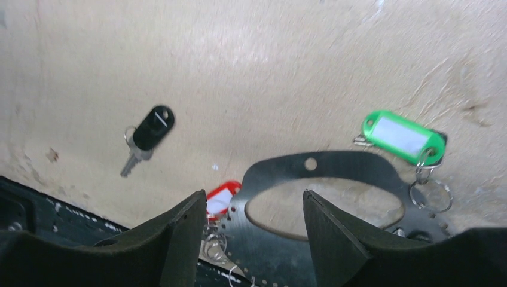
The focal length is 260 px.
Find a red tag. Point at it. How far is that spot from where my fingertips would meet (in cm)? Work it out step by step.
Where the fingertips would meet: at (255, 193), depth ≈ 14.8 cm
Red tag: at (219, 197), depth ≈ 21.6 cm
Ahead = object depth - fingertip depth = 21.6 - 14.8 = 6.8 cm
Right of the fingertips ≈ -3.1 cm
Down from the fingertips ≈ 1.6 cm
Distance = √(ahead² + right² + down²) = √(6.8² + (-3.1)² + 1.6²) = 7.6 cm
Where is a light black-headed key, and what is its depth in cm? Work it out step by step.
Pixel: (157, 124)
Opposite edges: (133, 133), (153, 148)
Span in pixels = √((153 - 133)² + (148 - 133)²) = 25 px
Physical span ≈ 2.2 cm
Depth = focal length · physical span / span in pixels = 260 · 2.2 / 25 = 22.9 cm
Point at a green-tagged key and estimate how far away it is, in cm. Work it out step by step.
Pixel: (391, 133)
Opposite edges: (363, 124), (444, 152)
Span in pixels = √((444 - 363)² + (152 - 124)²) = 86 px
Physical span ≈ 4.9 cm
Depth = focal length · physical span / span in pixels = 260 · 4.9 / 86 = 14.8 cm
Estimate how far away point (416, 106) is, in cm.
15.6
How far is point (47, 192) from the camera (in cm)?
29.0
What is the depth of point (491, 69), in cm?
14.0
